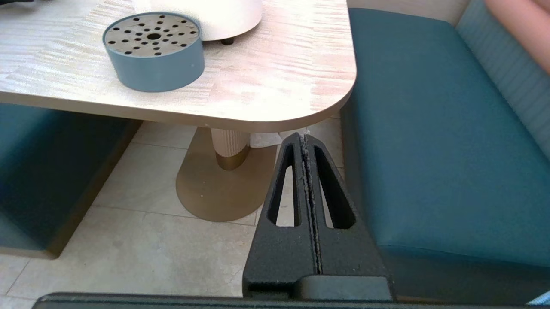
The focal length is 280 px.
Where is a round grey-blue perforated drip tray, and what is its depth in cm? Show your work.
Location: (151, 41)
Endpoints: (110, 58), (201, 45)
Size in the image = sqrt((201 - 110)^2 + (58 - 45)^2) = 92 px
Physical size ≈ 11.1 cm
Distance from the camera = focal length * physical size / size in the image = 280 * 11.1 / 92 = 33.8 cm
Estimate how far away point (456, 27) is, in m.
1.275
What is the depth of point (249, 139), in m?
1.179
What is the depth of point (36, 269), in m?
0.901
